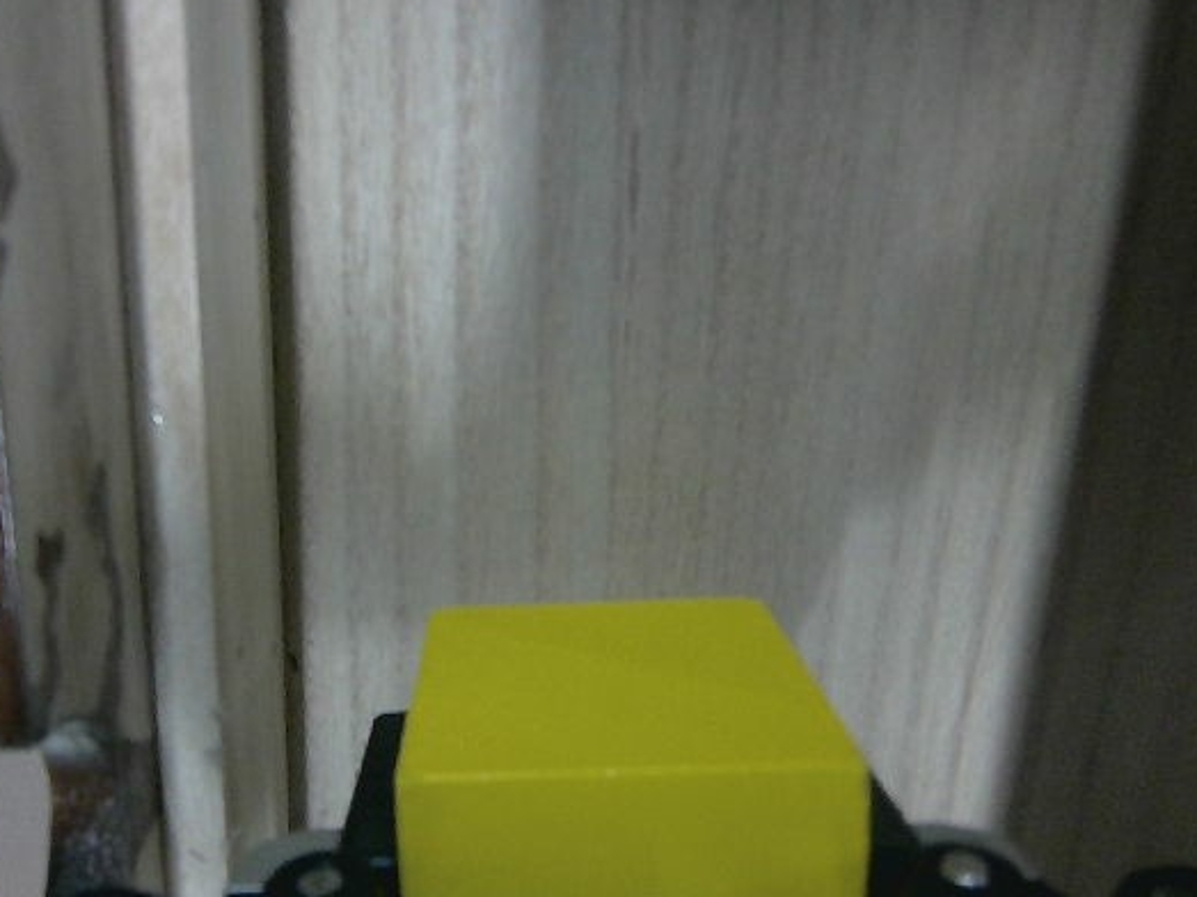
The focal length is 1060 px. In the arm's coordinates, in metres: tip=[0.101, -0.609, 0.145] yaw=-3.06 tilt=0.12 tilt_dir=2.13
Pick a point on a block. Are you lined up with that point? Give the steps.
Block: pixel (623, 767)
Going straight down, the gripper lands at: (585, 687)
Gap right in the image ≈ -0.004 m
Gap up in the image ≈ 0.029 m (measured parallel to the ground, though from here the point appears below the landing spot)
Image right, in the arm's axes = (cos(yaw), sin(yaw)) = (cos(-3.06), sin(-3.06)) = (-0.997, -0.082)
Image up, in the arm's axes = (-sin(yaw), cos(yaw)) = (0.082, -0.997)
Move = gap right · image right + gap up · image up = -0.004 · (-0.997, -0.082) + 0.029 · (0.082, -0.997) = (0.006, -0.029) m
New position = tip + move = (0.101, -0.609) + (0.006, -0.029) = (0.107, -0.638) m
Distance to move = √(0.006² + (-0.029)²) = 0.030 m
Lined up (within 0.02 m)? 0.030 ≥ 0.02, so no
